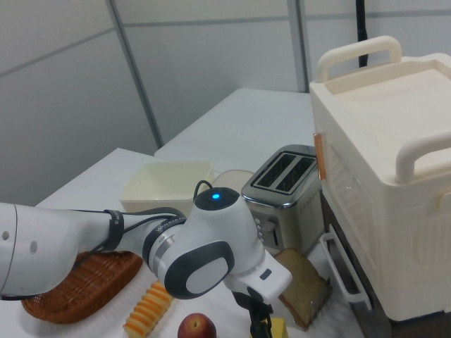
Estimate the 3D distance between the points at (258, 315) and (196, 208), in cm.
25.2
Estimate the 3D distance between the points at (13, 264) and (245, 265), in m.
0.343
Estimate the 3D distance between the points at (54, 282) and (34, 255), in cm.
5.1
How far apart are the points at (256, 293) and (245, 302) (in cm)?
7.2
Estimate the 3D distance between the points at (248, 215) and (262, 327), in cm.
21.3
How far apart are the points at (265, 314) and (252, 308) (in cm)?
4.1
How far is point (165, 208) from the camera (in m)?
0.740
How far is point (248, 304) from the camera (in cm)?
74.4
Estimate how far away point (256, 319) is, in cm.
75.2
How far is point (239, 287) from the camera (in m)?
0.703
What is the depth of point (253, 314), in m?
0.756
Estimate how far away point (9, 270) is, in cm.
48.7
